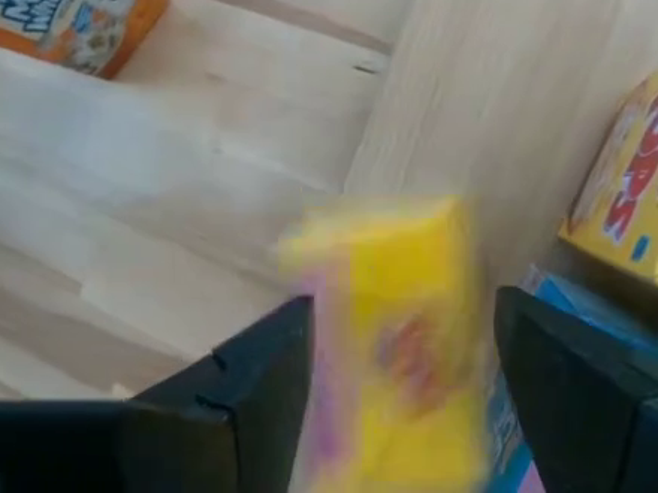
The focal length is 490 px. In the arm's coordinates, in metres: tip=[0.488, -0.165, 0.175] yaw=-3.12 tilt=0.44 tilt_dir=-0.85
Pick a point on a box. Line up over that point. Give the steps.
Box: pixel (66, 8)
Going straight down, the gripper lands at: (414, 298)
Error right in the picture ≈ -0.206 m
Error up in the picture ≈ 0.132 m
Picture right, in the arm's axes = (cos(yaw), sin(yaw)) = (cos(-3.12), sin(-3.12)) = (-1.000, -0.022)
Picture up, in the arm's axes = (-sin(yaw), cos(yaw)) = (0.022, -1.000)
Move = error right × picture right + error up × picture up = -0.206 × (-1.000, -0.022) + 0.132 × (0.022, -1.000) = (0.209, -0.127) m
Target = tip + move = (0.488, -0.165) + (0.209, -0.127) = (0.697, -0.292) m
Distance to move = √(0.209² + (-0.127)²) = 0.245 m
Lined up to begin with (within 0.02 m)? 0.245 ≥ 0.02, so no
